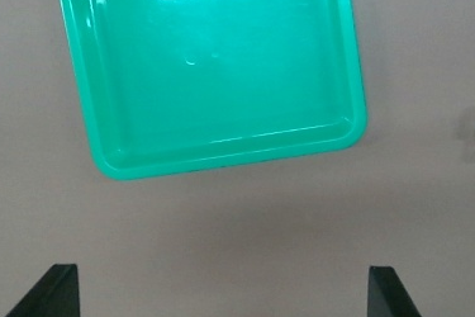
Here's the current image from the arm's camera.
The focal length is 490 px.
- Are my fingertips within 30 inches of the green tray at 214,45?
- yes
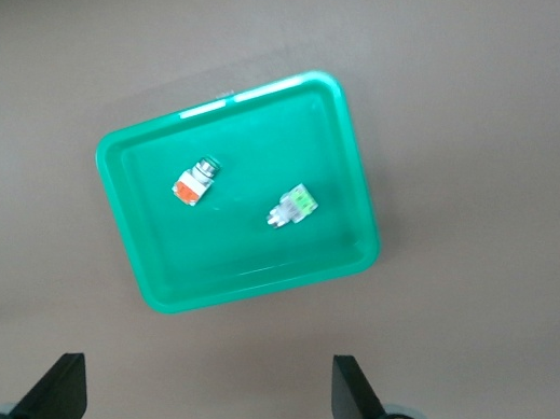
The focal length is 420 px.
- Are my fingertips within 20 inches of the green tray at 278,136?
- yes
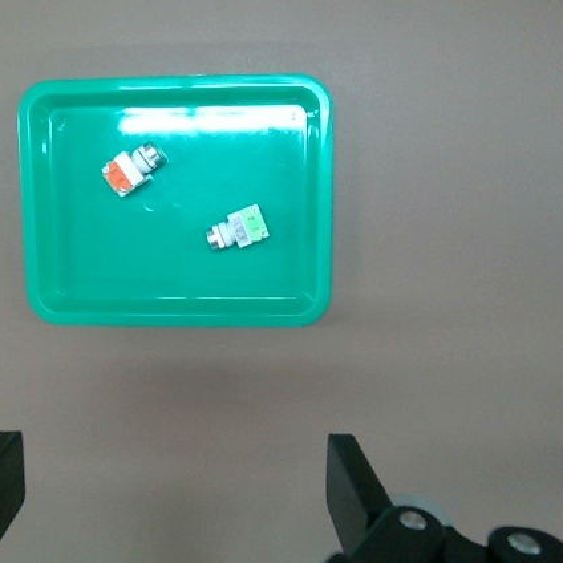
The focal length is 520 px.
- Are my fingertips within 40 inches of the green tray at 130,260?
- yes
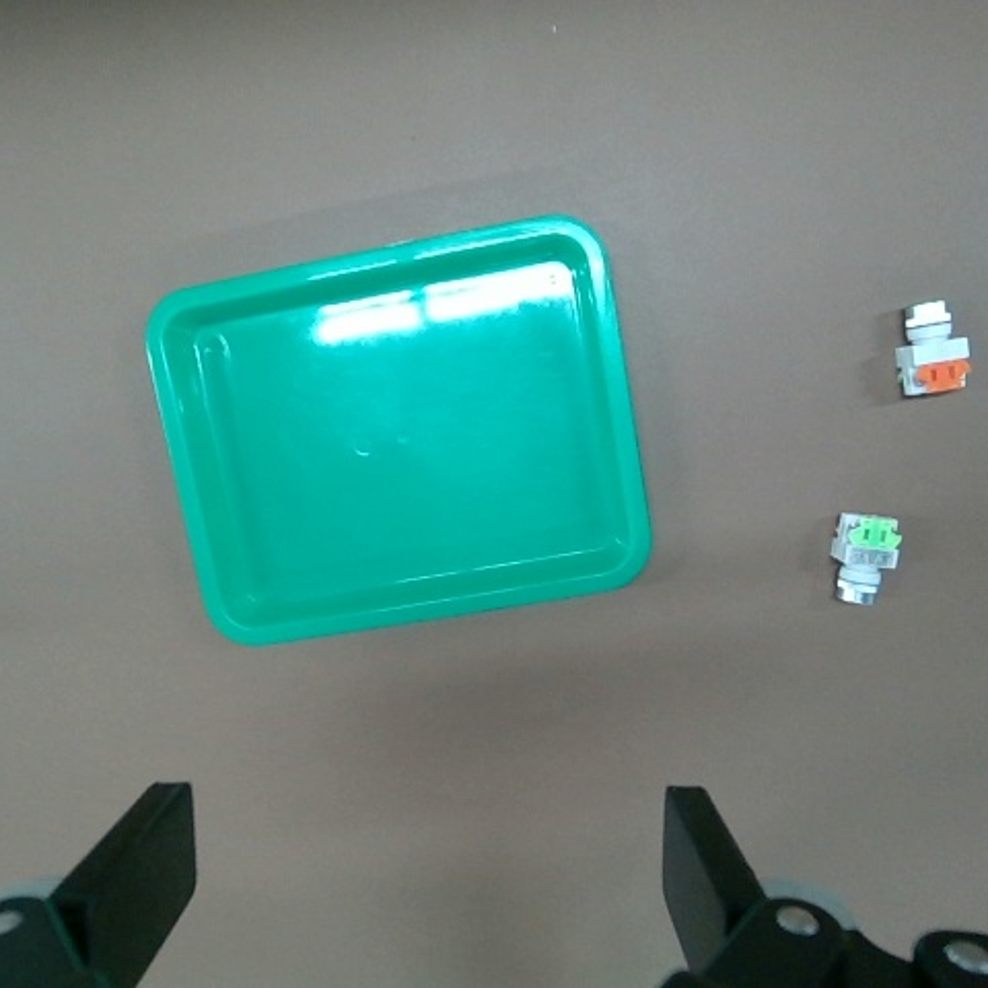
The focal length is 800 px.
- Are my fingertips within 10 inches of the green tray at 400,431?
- no
